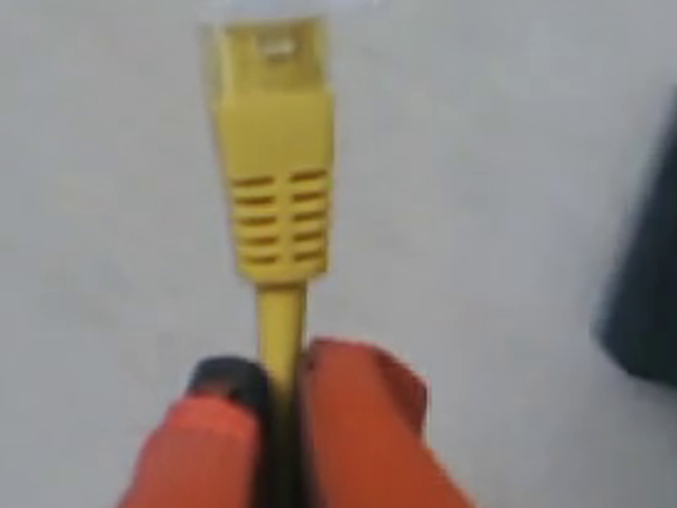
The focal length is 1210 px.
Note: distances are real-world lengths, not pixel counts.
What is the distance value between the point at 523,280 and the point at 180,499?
0.156 m

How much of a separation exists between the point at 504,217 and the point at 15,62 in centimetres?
9.9

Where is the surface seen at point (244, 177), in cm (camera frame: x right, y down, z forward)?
(-0.9, -0.7, 11.1)

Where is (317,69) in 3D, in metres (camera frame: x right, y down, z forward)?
(-0.002, -0.017, 0.109)

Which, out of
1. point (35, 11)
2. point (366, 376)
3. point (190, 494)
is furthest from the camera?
point (35, 11)

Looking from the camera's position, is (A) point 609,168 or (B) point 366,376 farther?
(A) point 609,168

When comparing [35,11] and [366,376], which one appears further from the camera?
[35,11]

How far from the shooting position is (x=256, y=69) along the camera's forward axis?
0.108 metres

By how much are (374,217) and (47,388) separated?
0.237 feet

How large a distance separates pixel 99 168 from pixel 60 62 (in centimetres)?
2.2

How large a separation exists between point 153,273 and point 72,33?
49 mm

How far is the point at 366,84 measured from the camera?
23.0cm

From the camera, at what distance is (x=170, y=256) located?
0.769ft

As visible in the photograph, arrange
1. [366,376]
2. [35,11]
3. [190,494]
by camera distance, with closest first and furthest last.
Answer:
[190,494] < [366,376] < [35,11]

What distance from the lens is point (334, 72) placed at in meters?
0.230

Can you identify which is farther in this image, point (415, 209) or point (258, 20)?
point (415, 209)

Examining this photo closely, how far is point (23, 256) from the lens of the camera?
23.3 centimetres

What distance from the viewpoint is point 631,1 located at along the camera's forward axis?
0.753ft

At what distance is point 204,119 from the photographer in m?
0.230

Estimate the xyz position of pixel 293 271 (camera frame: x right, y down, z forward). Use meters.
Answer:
(-0.004, 0.002, 0.113)

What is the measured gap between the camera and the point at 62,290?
23.5cm

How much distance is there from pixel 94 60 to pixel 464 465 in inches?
4.21

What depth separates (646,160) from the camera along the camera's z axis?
9.25 inches
